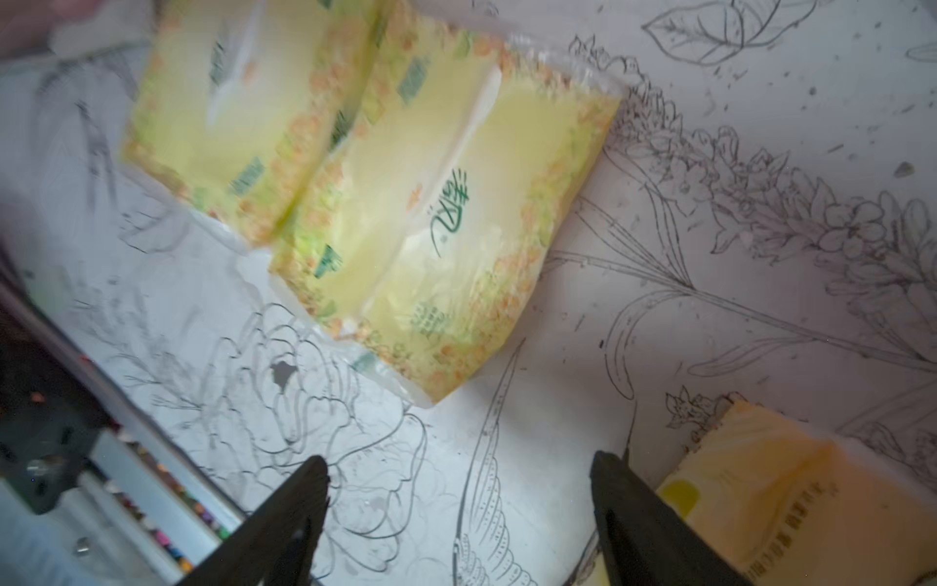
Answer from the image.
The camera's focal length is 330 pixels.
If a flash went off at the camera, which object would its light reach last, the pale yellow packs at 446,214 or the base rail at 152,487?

The base rail

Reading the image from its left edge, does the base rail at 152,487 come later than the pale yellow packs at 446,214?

No

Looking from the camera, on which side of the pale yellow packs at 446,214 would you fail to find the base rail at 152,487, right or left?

Right

